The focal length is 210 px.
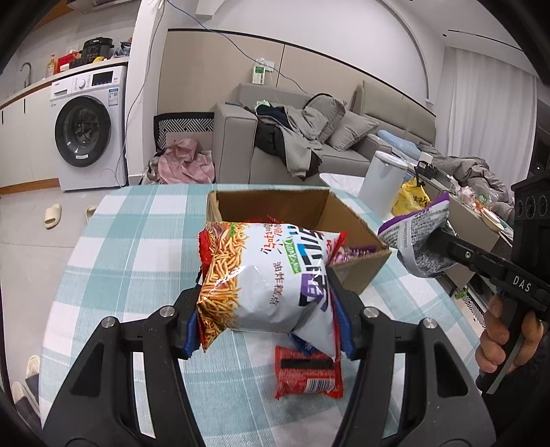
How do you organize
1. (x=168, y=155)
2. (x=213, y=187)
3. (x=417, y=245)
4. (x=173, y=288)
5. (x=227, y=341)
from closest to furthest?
(x=417, y=245)
(x=227, y=341)
(x=173, y=288)
(x=213, y=187)
(x=168, y=155)

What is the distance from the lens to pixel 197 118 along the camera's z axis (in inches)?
69.27

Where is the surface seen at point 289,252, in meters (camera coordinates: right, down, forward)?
(0.010, 0.018, 0.101)

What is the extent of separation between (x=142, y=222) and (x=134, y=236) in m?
0.04

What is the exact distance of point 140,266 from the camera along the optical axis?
28.5cm

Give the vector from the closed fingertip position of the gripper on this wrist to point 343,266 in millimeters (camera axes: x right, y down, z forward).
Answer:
(81, 20, 85)

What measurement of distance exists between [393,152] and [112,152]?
93.84 inches

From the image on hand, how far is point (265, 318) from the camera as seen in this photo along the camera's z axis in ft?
0.28

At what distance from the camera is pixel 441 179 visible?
3.585 ft

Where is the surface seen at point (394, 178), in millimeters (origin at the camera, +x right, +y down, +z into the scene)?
(452, -136, 660)

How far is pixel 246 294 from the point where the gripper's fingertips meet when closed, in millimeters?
44

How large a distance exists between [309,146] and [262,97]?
768mm

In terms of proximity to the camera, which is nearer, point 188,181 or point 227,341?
point 227,341

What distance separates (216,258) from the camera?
100 mm

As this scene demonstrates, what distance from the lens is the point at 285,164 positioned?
135.1cm

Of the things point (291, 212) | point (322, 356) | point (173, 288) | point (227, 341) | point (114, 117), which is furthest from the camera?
point (114, 117)

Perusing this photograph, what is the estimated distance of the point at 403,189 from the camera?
2.639 ft

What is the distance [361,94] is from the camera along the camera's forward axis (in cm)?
200.3

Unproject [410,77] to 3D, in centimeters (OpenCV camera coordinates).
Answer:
(201.3, -197.7, 202.6)

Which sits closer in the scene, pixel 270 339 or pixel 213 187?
pixel 270 339

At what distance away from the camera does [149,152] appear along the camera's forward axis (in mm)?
1551

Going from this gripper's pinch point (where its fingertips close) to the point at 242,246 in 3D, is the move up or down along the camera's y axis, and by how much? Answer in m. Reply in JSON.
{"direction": "up", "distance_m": 0.020}

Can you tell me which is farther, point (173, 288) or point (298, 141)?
point (298, 141)

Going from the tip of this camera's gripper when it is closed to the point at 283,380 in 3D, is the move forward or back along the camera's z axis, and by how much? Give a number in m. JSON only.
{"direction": "forward", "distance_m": 0.040}

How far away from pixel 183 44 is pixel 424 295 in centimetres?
222.1

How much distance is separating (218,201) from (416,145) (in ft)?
9.16

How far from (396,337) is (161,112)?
216.5cm
